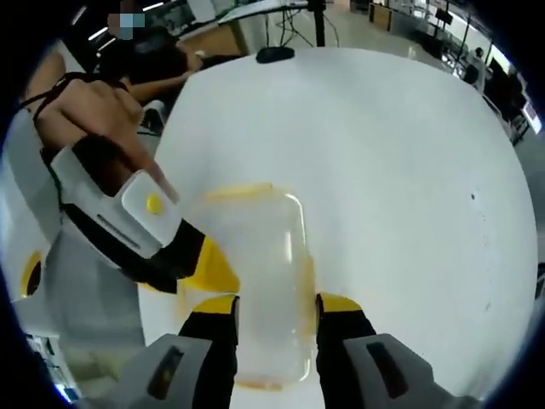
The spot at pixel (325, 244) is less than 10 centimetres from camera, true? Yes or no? no
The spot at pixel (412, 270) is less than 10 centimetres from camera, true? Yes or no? no
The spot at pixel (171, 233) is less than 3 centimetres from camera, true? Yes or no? no
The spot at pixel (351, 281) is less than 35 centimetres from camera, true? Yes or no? yes
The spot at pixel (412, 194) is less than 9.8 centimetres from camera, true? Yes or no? no
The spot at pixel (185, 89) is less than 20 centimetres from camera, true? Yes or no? no
